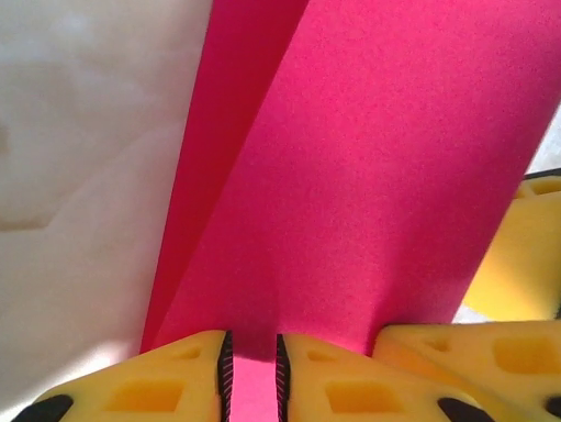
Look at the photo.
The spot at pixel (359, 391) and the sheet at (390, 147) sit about 0.04 m from each other.
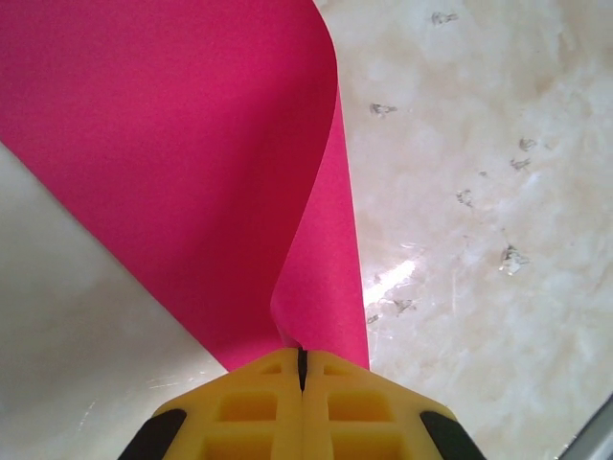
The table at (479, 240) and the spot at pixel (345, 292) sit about 0.07 m from each other.
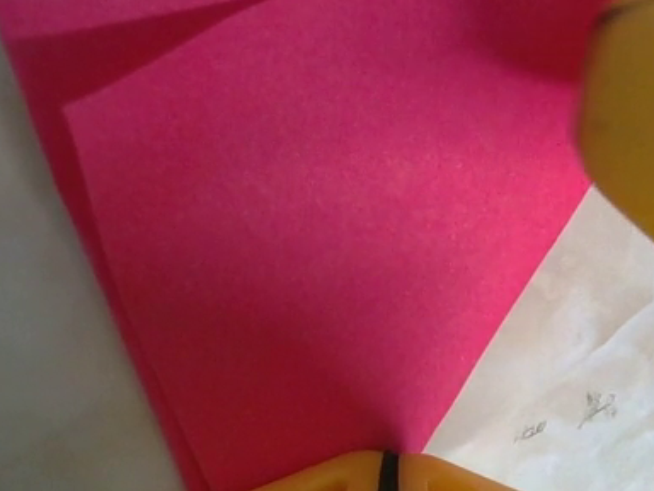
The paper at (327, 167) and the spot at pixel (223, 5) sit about 0.02 m from each other.
